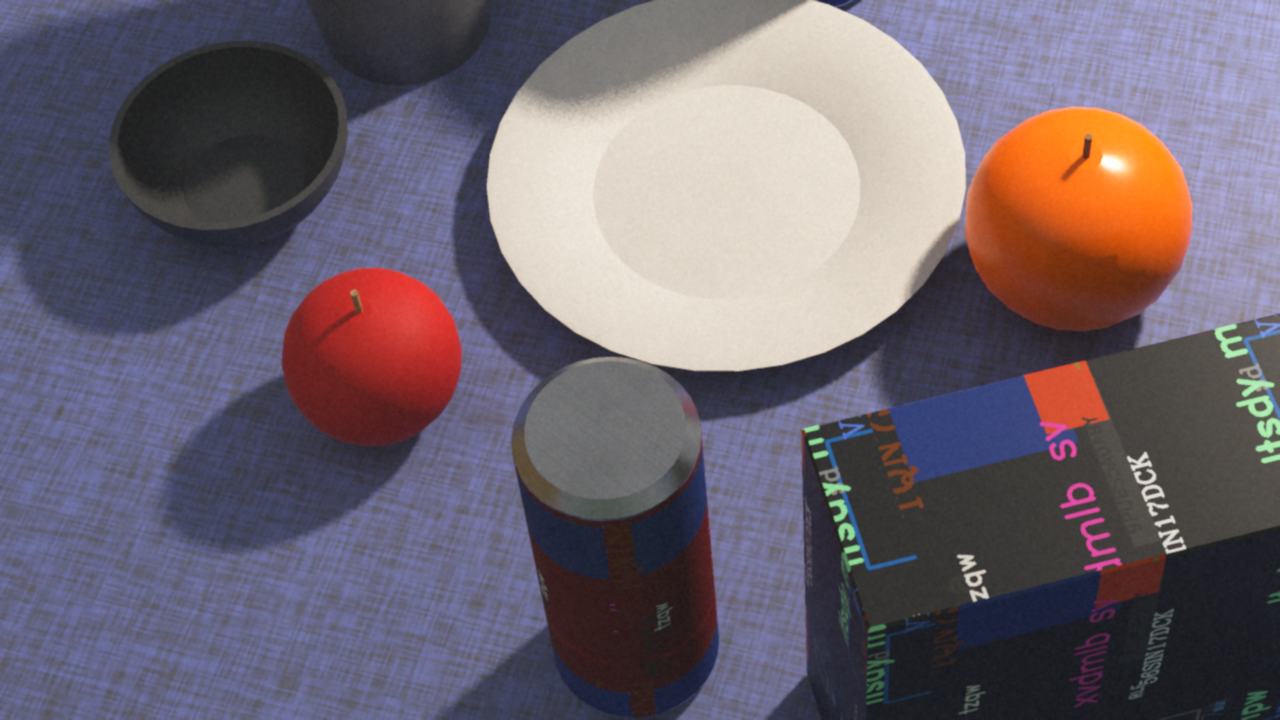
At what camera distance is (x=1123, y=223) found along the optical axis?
2.688 feet

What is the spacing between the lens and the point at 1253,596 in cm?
68.8

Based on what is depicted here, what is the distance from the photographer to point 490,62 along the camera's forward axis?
95.5 centimetres

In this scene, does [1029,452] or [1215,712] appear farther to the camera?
[1215,712]

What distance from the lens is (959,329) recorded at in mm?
876

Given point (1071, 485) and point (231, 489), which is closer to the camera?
point (1071, 485)

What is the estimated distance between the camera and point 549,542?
0.718 metres

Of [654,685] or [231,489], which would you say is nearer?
[654,685]

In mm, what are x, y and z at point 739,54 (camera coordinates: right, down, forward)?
(37, -112, 937)

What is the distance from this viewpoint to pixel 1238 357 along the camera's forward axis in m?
0.687

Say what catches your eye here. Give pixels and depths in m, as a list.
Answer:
- can (620,533): 0.700 m

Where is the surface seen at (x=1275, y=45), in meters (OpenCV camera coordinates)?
(0.233, -0.115, 0.935)

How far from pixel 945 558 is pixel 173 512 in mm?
307

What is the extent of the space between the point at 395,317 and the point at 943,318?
191 millimetres

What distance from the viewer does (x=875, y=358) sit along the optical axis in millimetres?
871

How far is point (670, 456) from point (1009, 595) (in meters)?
0.104

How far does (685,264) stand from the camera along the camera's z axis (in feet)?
2.930

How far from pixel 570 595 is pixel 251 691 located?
0.446ft
